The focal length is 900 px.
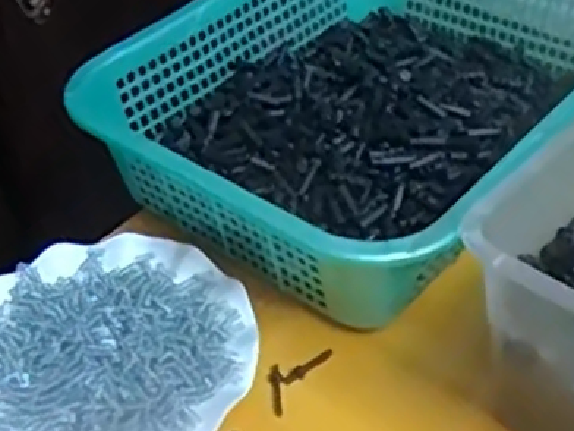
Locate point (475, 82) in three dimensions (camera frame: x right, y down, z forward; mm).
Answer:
(149, -106, 726)

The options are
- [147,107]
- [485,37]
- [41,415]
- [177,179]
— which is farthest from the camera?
[485,37]

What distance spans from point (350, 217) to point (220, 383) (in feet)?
0.43

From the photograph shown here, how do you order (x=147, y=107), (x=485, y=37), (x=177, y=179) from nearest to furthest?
(x=177, y=179) < (x=147, y=107) < (x=485, y=37)

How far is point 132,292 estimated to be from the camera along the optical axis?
0.58 metres

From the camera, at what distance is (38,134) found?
0.83 meters

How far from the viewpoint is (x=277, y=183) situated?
595mm

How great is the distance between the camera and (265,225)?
1.739ft

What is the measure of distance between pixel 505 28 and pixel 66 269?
0.43m

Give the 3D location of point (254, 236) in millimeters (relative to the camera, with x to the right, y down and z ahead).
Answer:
(-20, 13, 549)

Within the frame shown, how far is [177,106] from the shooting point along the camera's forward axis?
697 mm

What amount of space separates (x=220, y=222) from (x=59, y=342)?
0.12 m

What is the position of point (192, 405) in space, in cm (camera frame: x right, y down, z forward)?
(-5.4, 10.8, 51.1)

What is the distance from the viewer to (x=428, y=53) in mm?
770

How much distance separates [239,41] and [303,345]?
0.28 m

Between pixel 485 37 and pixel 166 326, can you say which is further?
pixel 485 37

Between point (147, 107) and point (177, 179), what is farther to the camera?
point (147, 107)

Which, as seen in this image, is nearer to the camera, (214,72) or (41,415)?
(41,415)

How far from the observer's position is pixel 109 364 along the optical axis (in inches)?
20.93

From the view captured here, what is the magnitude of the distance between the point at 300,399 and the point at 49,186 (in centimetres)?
40.7

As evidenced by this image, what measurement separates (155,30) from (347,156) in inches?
7.02

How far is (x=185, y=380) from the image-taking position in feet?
1.72

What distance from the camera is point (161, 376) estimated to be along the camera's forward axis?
0.52m
